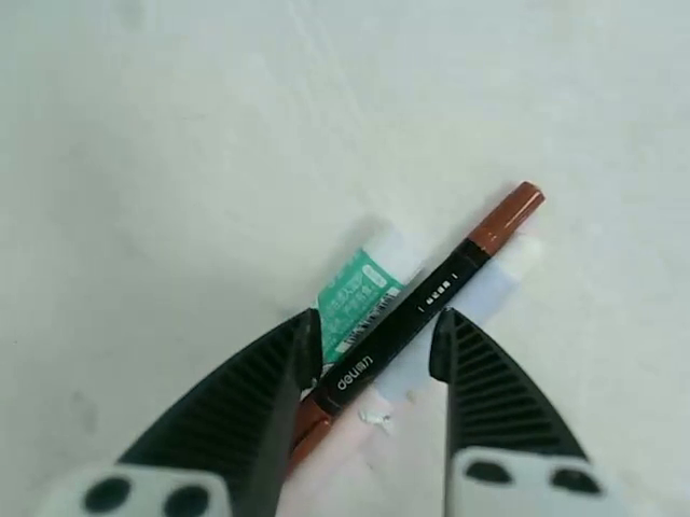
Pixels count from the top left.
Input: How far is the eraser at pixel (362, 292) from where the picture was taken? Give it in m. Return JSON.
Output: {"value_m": 0.165}
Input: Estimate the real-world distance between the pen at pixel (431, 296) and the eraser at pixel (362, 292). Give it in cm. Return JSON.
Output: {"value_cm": 2.3}
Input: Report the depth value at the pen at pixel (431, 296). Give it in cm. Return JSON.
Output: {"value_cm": 16.3}
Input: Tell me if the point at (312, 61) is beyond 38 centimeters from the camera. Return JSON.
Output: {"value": false}
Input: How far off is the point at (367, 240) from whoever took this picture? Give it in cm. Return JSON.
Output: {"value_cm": 17.0}
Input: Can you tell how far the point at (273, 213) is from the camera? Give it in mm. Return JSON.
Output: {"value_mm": 176}
